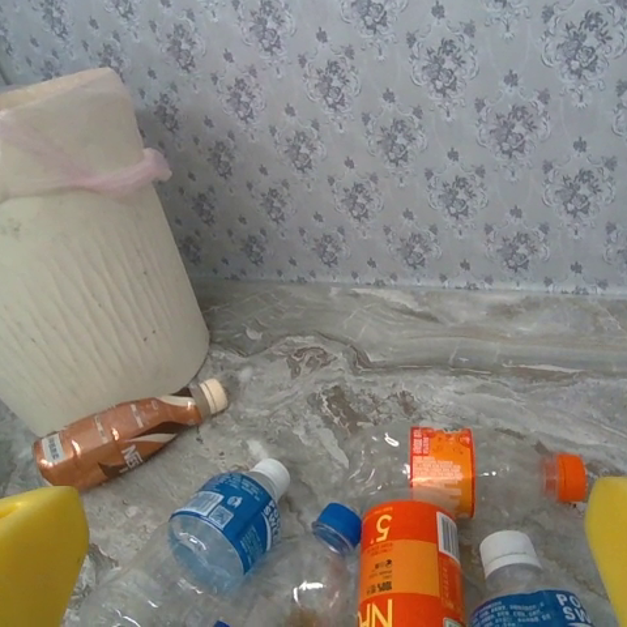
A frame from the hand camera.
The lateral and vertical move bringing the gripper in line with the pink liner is nineteen centimetres left and one centimetre up.
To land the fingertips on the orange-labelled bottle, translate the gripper four centimetres right, seventeen centimetres down and eleven centimetres forward.
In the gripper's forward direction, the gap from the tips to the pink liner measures thirty-three centimetres.
